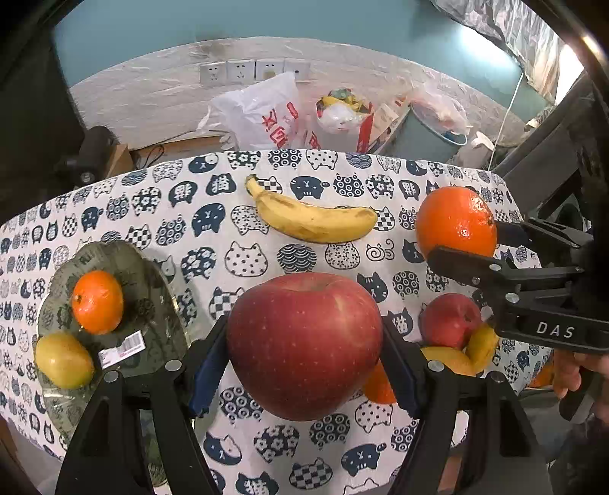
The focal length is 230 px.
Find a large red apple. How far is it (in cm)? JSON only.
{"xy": [305, 345], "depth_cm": 7.3}
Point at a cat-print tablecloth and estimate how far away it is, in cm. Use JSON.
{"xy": [267, 449], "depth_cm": 15.0}
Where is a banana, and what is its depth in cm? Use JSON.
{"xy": [312, 217], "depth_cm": 22.6}
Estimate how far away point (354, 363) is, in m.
0.077
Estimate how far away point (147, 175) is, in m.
0.238
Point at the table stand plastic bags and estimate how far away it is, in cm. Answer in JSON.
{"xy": [263, 114], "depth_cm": 54.6}
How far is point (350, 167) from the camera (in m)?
0.288
